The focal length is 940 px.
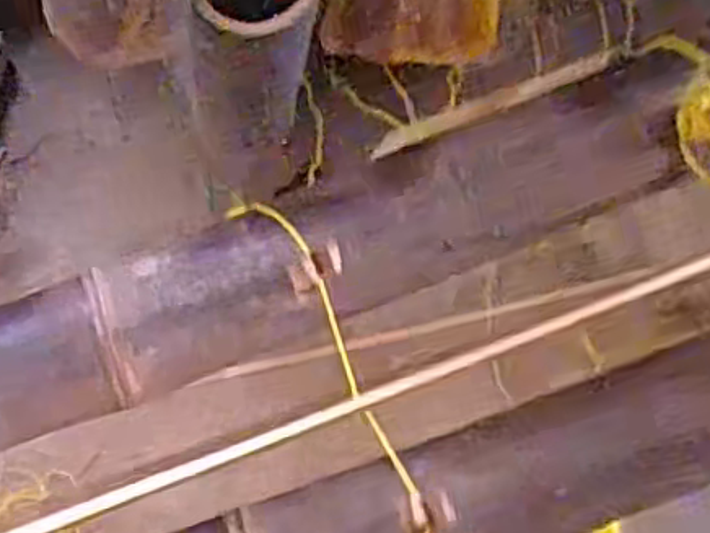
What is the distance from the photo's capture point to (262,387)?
41.7cm

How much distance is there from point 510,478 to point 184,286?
0.535 feet

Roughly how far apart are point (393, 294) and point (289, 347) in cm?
5.1

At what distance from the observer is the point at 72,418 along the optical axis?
15.47 inches

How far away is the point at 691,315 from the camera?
1.457 feet

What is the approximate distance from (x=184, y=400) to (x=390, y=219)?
4.76 inches

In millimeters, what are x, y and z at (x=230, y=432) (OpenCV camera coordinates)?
(-56, 75, 416)

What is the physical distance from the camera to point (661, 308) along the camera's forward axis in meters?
0.446

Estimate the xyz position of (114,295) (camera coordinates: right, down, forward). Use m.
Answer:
(-0.103, 0.012, 0.394)

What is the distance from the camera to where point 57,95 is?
49.47 inches

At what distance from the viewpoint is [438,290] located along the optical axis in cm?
42.8

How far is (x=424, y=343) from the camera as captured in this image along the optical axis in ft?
1.390

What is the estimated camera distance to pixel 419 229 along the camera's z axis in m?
0.433

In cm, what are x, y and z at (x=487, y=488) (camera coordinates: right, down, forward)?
(5.5, 9.6, 41.8)

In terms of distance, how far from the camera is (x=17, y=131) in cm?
123.0

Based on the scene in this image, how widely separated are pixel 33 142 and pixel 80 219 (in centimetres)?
12.2

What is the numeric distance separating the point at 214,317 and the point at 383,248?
80 millimetres

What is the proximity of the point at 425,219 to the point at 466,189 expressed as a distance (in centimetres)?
2.3
